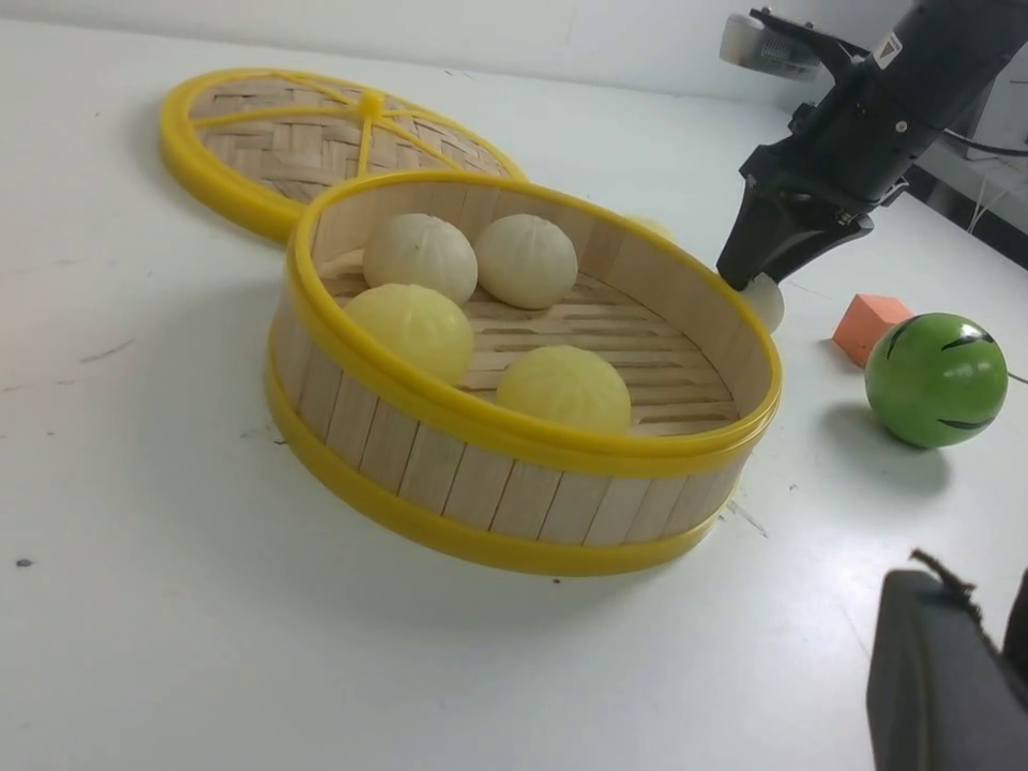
> Hey, how wide's the green ball at (934,367) (metres)? Leave out the unit.
0.07
> For this image, determine the depth of the orange block at (877,312). Measure in metres. Leave out the unit.
0.61
